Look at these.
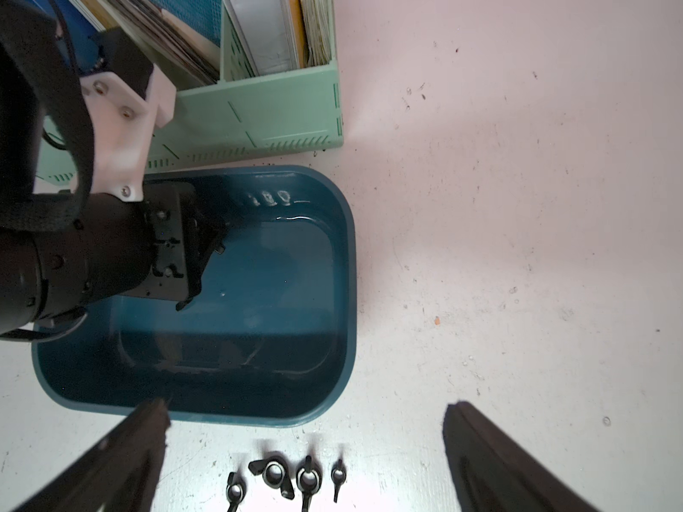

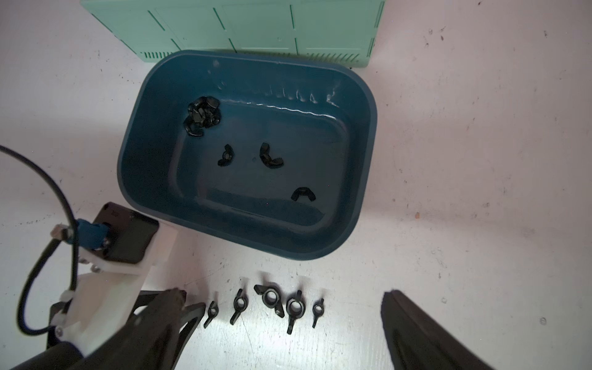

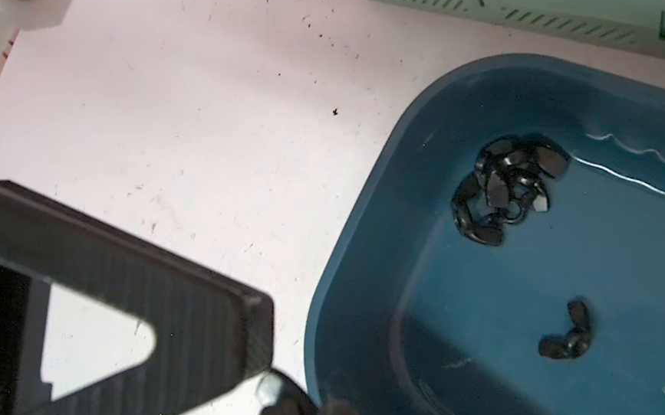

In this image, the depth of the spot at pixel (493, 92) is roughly 21.7cm.
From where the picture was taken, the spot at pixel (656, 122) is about 18.4cm away.
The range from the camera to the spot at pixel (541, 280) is 24.2cm.
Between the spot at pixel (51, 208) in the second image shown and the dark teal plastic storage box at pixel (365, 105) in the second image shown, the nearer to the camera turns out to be the dark teal plastic storage box at pixel (365, 105) in the second image shown.
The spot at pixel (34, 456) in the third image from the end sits 24.0cm from the camera.
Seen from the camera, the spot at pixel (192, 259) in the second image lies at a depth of 25.4cm.
